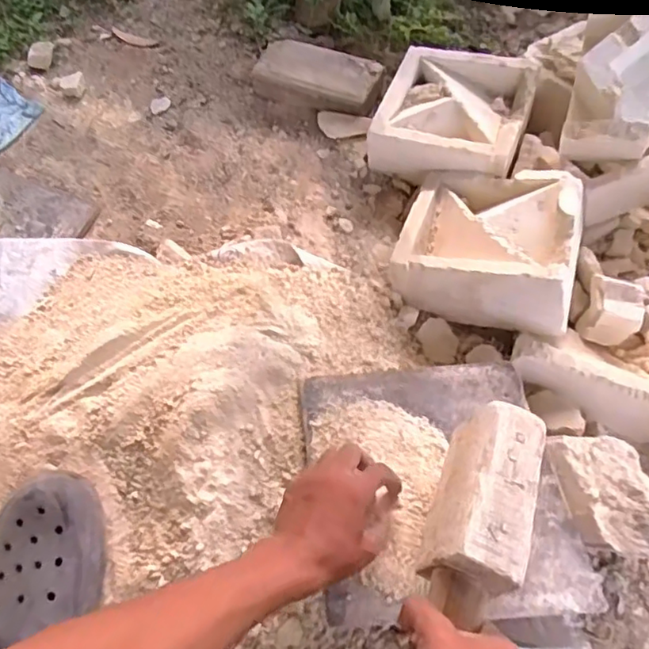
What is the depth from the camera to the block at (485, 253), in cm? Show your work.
Edges: (391, 255), (578, 253)
Physical span parallel to the image plane ≈ 24.7 cm
Apparent span = √((578 - 391)² + (255 - 253)²) = 187 px
Focal length ≈ 570 px
Depth = focal length × physical span / apparent span = 570 × 24.7 / 187 = 75.3 cm
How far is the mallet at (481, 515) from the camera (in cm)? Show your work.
Edges: (503, 401), (462, 629)
Physical span parallel to the image plane ≈ 18.0 cm
Apparent span = √((503 - 462)² + (629 - 401)²) = 232 px
Depth = focal length × physical span / apparent span = 570 × 18.0 / 232 = 44.2 cm
